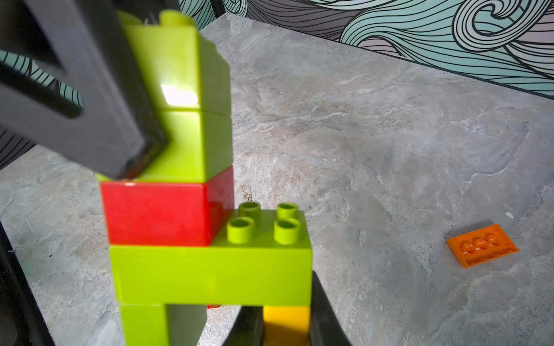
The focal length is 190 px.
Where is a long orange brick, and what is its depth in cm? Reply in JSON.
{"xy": [482, 245], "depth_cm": 23.8}
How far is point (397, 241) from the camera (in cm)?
25.8
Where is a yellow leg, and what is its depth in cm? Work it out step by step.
Position in the image: (286, 317)
Edge pixels: (264, 325), (309, 325)
Size in pixels = 309 - 264 = 45 px
Actual size: about 1.6 cm
Distance = focal length * actual size / size in pixels = 190 * 1.6 / 45 = 6.8 cm
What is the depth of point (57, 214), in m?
0.34
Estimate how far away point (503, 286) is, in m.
0.23
